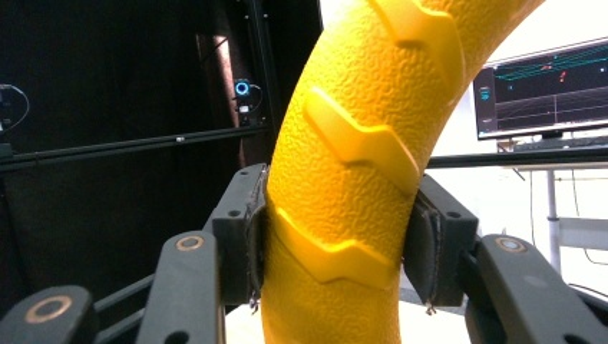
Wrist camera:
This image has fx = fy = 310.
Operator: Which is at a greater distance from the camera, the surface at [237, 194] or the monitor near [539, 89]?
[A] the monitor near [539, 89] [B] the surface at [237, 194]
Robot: A
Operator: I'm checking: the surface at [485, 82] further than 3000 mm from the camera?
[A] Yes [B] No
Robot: B
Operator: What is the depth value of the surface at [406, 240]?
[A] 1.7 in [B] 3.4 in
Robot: B
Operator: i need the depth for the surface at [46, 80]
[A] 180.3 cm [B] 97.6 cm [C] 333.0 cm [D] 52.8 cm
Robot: B
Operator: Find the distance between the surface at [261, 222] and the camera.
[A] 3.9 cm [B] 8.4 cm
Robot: B
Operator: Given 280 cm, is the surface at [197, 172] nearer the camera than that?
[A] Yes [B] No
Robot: A
